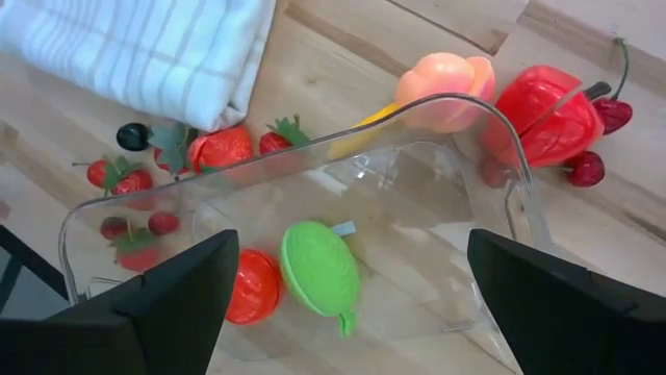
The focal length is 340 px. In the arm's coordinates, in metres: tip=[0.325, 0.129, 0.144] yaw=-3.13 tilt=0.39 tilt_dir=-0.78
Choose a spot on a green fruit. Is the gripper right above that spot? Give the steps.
Green fruit: at (317, 261)
Where the gripper would land: (402, 193)
Error right in the image ≈ -0.053 m
Error up in the image ≈ -0.044 m
Image right, in the arm's axes = (cos(yaw), sin(yaw)) = (cos(-3.13), sin(-3.13)) = (-1.000, -0.012)
Image up, in the arm's axes = (-sin(yaw), cos(yaw)) = (0.012, -1.000)
Move = error right * image right + error up * image up = -0.053 * (-1.000, -0.012) + (-0.044) * (0.012, -1.000) = (0.052, 0.045) m
Goal = tip + move = (0.325, 0.129) + (0.052, 0.045) = (0.377, 0.174) m
Length of the move = sqrt(0.052^2 + 0.045^2) = 0.069 m
Lined up (within 0.02 m)? 0.069 >= 0.02, so no
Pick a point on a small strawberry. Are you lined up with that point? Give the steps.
Small strawberry: at (114, 224)
Where the gripper would land: (402, 193)
Error right in the image ≈ -0.244 m
Error up in the image ≈ -0.032 m
Image right, in the arm's axes = (cos(yaw), sin(yaw)) = (cos(-3.13), sin(-3.13)) = (-1.000, -0.012)
Image up, in the arm's axes = (-sin(yaw), cos(yaw)) = (0.012, -1.000)
Move = error right * image right + error up * image up = -0.244 * (-1.000, -0.012) + (-0.032) * (0.012, -1.000) = (0.244, 0.035) m
Goal = tip + move = (0.325, 0.129) + (0.244, 0.035) = (0.569, 0.164) m
Length of the move = sqrt(0.244^2 + 0.035^2) = 0.246 m
Lined up (within 0.02 m)? 0.246 >= 0.02, so no
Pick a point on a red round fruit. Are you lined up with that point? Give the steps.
Red round fruit: at (257, 285)
Where the gripper would land: (402, 193)
Error right in the image ≈ -0.097 m
Error up in the image ≈ -0.064 m
Image right, in the arm's axes = (cos(yaw), sin(yaw)) = (cos(-3.13), sin(-3.13)) = (-1.000, -0.012)
Image up, in the arm's axes = (-sin(yaw), cos(yaw)) = (0.012, -1.000)
Move = error right * image right + error up * image up = -0.097 * (-1.000, -0.012) + (-0.064) * (0.012, -1.000) = (0.096, 0.065) m
Goal = tip + move = (0.325, 0.129) + (0.096, 0.065) = (0.421, 0.194) m
Length of the move = sqrt(0.096^2 + 0.065^2) = 0.116 m
Lined up (within 0.02 m)? 0.116 >= 0.02, so no
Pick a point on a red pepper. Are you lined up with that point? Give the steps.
Red pepper: at (558, 133)
Where the gripper would land: (402, 193)
Error right in the image ≈ 0.088 m
Error up in the image ≈ 0.040 m
Image right, in the arm's axes = (cos(yaw), sin(yaw)) = (cos(-3.13), sin(-3.13)) = (-1.000, -0.012)
Image up, in the arm's axes = (-sin(yaw), cos(yaw)) = (0.012, -1.000)
Move = error right * image right + error up * image up = 0.088 * (-1.000, -0.012) + 0.040 * (0.012, -1.000) = (-0.088, -0.041) m
Goal = tip + move = (0.325, 0.129) + (-0.088, -0.041) = (0.237, 0.088) m
Length of the move = sqrt((-0.088)^2 + (-0.041)^2) = 0.097 m
Lined up (within 0.02 m)? 0.097 >= 0.02, so no
